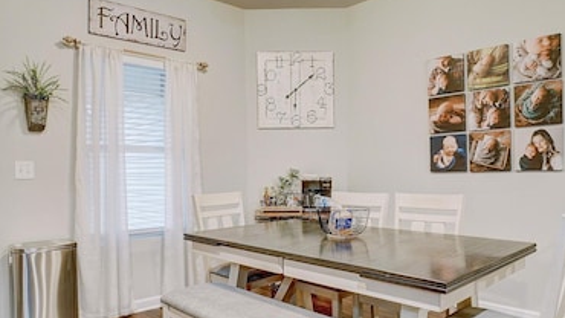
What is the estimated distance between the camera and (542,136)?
318cm

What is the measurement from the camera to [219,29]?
164 inches

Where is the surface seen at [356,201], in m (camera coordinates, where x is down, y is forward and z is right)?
(0.29, 3.03, 0.50)

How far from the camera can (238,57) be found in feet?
14.1

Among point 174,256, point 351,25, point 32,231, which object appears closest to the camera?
point 32,231

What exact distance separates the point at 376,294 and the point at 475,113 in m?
2.32

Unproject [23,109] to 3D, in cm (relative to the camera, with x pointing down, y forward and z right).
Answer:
(-34, 296, -180)

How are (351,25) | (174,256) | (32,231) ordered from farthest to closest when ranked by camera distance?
(351,25), (174,256), (32,231)

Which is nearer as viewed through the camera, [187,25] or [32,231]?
[32,231]

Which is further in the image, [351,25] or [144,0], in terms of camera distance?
[351,25]

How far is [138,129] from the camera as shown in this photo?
139 inches

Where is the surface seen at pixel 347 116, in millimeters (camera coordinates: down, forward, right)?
(-404, 4358, 624)

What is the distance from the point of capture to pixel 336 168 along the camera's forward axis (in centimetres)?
434

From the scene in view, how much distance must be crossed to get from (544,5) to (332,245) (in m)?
2.38

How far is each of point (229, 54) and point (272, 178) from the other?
1256 mm

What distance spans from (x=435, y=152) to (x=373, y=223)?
1.13m

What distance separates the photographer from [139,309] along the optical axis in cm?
346

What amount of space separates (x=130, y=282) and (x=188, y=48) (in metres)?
2.06

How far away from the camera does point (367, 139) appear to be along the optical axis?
420 centimetres

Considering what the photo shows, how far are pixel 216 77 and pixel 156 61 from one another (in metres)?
0.63

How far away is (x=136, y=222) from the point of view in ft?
11.5

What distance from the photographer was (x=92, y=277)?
123 inches

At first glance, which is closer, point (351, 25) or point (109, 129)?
point (109, 129)
